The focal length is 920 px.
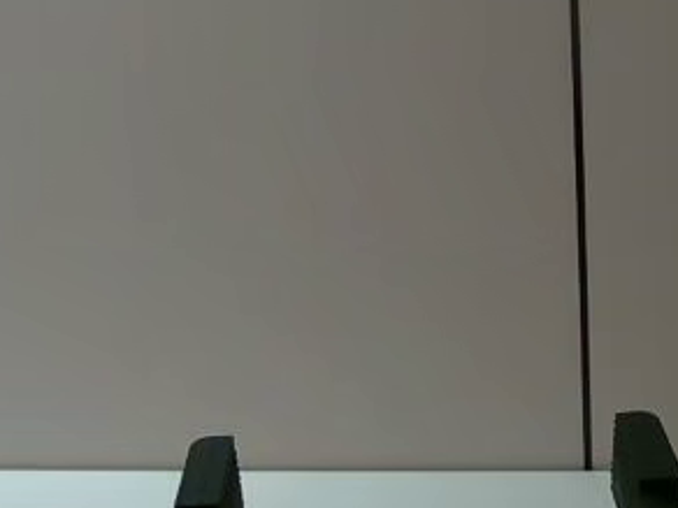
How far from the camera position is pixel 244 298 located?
20.11 inches

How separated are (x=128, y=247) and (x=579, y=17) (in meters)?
0.27

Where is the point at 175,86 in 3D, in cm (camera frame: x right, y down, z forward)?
(-8.1, -8.4, 45.9)

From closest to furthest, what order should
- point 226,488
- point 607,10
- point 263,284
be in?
1. point 226,488
2. point 607,10
3. point 263,284

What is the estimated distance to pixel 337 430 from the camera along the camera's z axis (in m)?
0.54

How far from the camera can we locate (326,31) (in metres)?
0.43

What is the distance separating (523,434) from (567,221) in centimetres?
13.6

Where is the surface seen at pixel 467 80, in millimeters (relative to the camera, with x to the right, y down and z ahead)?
(62, -83, 429)

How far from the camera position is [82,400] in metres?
0.57

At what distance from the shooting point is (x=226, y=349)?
0.53 metres

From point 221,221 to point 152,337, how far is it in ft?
0.30

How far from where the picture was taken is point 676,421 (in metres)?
0.50

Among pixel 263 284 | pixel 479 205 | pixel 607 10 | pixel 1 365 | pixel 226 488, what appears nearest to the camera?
pixel 226 488

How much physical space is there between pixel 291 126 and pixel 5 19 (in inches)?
5.96

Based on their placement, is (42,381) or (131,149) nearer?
(131,149)

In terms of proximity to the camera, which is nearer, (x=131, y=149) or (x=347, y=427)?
(x=131, y=149)

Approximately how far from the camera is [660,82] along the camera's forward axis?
0.41 metres

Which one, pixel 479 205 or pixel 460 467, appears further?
pixel 460 467

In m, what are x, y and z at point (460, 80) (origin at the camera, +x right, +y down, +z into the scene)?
(0.058, -0.083, 0.430)

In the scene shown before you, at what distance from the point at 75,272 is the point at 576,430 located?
0.29m

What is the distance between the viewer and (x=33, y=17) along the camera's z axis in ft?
1.49

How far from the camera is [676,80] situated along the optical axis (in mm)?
410

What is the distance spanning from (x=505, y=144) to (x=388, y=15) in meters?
0.09
